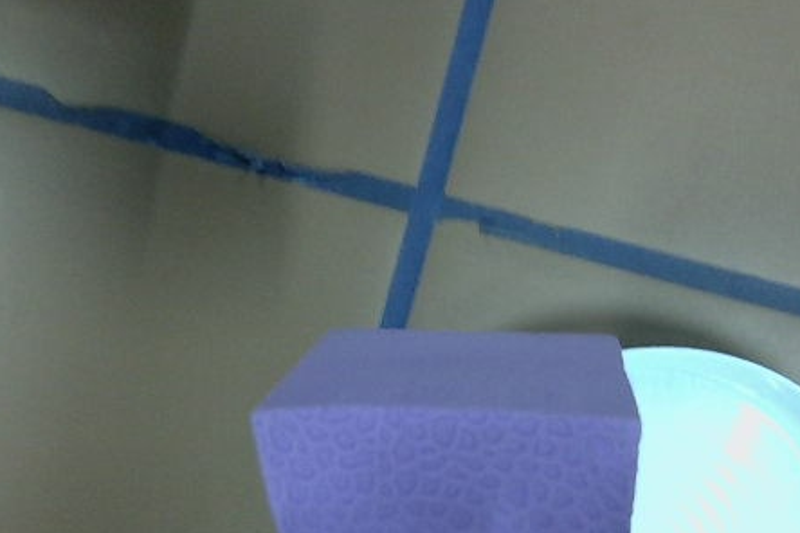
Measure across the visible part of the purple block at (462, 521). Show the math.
Real span ≈ 5.6 cm
Endpoints: (276, 521), (627, 521)
Span in pixels = 627 - 276 = 351 px
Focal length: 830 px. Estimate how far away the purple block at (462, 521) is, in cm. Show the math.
Distance from the camera = focal length × real span / span in pixels = 830 × 5.6 / 351 = 13.2 cm
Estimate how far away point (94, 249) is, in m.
0.301
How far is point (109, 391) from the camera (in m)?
0.310
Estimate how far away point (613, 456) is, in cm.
12.7
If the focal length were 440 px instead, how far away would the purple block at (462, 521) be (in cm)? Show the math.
Distance from the camera = focal length × real span / span in pixels = 440 × 5.6 / 351 = 7.0 cm
